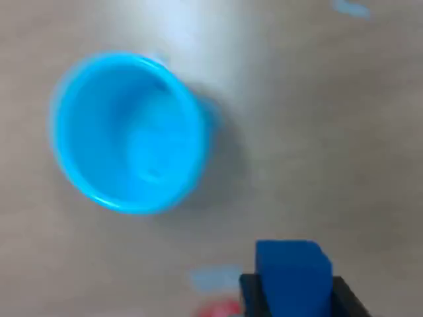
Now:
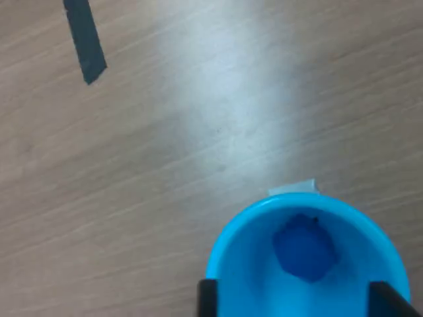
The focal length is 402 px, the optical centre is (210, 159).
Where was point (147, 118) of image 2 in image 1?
out of view
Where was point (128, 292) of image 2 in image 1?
[16, 155]
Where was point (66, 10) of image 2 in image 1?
out of view
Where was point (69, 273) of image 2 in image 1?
out of view
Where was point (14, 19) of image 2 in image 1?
out of view
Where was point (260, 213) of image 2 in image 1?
[99, 74]
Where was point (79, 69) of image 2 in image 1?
out of view
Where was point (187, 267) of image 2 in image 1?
hidden
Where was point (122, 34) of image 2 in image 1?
out of view
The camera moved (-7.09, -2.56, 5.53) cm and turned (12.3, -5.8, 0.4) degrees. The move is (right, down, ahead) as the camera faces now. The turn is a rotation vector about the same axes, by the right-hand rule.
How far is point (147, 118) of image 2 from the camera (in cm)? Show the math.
Same point in image 1: out of view, so can't triangulate
Estimated depth ≈ 32.2 cm
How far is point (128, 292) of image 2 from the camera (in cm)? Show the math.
Same point in image 1: (16, 155)
Lens distortion: small
With the camera's turn undone = (16, 155) rotated by (-12.3, 5.8, -0.4) degrees = (61, 242)
Shift in x = 61 - 128 = -67 px
Pixels from centre = 61 - 210 = -149 px
Depth = (focal length × move right - pixels from centre × move ahead) / shift = (402 × (-7.09) - (-149) × 5.53) / (-67) = (-2850.18 - (-823.97)) / (-67) = -2026.21 / (-67) = 30.2 cm
